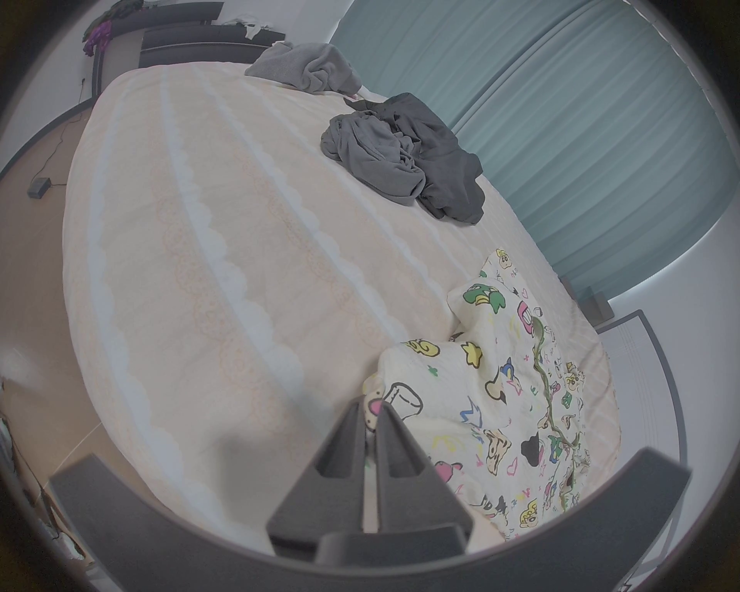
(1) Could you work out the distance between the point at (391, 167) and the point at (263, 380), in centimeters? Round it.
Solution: 23cm
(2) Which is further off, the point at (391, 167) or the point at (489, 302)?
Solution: the point at (391, 167)
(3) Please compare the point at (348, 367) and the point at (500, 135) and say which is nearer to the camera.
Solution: the point at (348, 367)
